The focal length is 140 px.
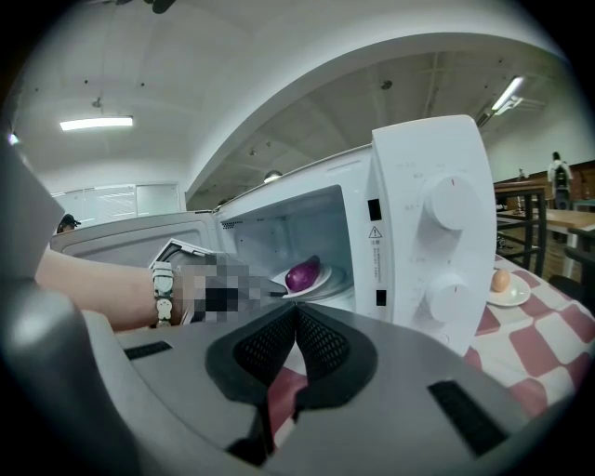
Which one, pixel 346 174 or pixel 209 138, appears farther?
pixel 209 138

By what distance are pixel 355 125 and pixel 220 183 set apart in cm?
474.9

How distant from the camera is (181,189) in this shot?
2.465 meters

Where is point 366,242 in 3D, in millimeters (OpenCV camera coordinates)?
(75, 6, 146)

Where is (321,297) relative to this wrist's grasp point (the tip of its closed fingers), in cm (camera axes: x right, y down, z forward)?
(4.6, 5.4, 12.7)

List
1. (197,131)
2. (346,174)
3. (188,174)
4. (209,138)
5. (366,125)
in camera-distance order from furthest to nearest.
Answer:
(366,125) → (188,174) → (197,131) → (209,138) → (346,174)

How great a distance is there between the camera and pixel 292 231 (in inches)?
20.39

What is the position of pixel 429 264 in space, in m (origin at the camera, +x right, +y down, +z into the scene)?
(0.106, 0.023, 0.089)

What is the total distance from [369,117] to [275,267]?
4056 mm

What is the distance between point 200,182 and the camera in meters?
2.303

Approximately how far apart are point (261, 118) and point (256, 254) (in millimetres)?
1541

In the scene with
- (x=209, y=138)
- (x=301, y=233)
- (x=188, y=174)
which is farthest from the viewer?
(x=188, y=174)

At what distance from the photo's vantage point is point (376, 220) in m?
0.138

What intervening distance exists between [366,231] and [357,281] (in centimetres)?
6.1

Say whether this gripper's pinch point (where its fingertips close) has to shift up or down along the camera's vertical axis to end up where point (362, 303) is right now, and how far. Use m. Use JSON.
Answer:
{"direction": "down", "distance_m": 0.031}

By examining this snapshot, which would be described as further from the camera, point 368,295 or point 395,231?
point 368,295

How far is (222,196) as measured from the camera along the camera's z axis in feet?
16.137

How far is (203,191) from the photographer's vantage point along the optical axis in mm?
4376

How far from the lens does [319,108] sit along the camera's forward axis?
230.0cm

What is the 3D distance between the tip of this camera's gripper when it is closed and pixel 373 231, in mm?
111

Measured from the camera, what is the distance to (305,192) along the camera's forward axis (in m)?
0.177

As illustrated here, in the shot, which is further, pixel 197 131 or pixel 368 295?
pixel 197 131

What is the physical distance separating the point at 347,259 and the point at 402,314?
31.5 cm

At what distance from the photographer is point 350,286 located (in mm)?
247

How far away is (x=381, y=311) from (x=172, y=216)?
38.5 centimetres

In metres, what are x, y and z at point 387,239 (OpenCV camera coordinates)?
(0.088, 0.002, 0.127)

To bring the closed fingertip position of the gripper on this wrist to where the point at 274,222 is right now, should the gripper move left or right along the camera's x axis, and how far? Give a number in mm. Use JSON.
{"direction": "left", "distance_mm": 76}
